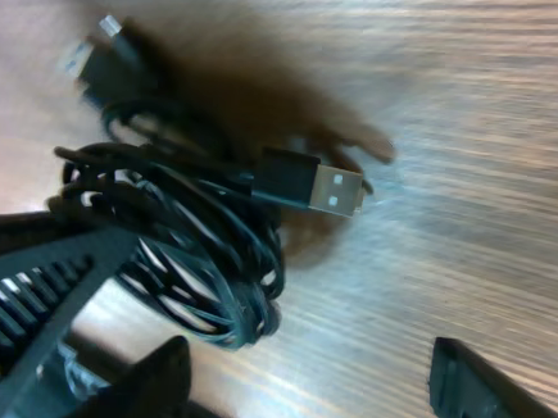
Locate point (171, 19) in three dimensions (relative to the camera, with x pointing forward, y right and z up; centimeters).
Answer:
(12.6, -3.2, 5.7)

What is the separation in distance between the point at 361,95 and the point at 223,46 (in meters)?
0.044

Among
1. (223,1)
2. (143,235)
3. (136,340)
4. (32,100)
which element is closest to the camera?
(223,1)

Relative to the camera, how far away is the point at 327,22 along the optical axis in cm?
9.8

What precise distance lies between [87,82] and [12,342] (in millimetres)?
93

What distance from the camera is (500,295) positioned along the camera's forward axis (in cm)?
11.7

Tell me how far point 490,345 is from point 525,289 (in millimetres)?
31

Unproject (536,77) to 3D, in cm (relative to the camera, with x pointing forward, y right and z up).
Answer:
(7.9, 5.2, 2.7)

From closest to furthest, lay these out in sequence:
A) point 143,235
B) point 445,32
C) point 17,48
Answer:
point 445,32, point 143,235, point 17,48

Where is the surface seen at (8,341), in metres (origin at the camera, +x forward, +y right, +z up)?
(0.138, -0.084, -0.042)

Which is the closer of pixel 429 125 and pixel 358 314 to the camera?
pixel 429 125

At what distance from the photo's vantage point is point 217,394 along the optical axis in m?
0.339

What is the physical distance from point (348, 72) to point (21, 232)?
0.112 metres

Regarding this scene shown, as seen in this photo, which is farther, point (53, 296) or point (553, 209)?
point (53, 296)

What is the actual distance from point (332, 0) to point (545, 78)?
0.049 m

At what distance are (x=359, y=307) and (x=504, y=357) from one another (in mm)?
53

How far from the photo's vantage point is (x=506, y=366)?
13.3 centimetres

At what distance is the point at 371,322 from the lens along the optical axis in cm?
16.2

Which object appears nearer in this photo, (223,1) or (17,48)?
(223,1)

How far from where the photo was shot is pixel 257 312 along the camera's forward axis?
136 mm

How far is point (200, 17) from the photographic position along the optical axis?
0.393 ft

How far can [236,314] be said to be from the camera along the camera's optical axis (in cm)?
13.4

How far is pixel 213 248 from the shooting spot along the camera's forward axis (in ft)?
0.422
